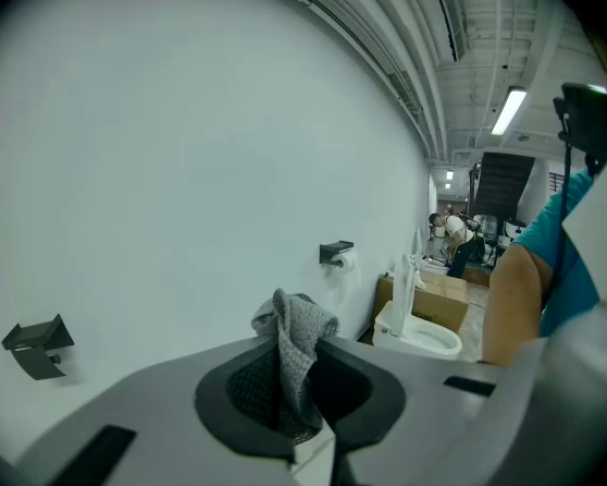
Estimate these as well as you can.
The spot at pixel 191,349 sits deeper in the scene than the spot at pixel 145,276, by 9.5cm.
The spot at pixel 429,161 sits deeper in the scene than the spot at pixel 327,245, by 241.0cm.
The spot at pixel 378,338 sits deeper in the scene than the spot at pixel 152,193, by 79.7cm.
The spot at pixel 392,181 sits 143.0cm from the camera.
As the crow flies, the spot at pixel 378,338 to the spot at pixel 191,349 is 123.9cm.
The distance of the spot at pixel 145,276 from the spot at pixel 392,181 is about 180.2cm.
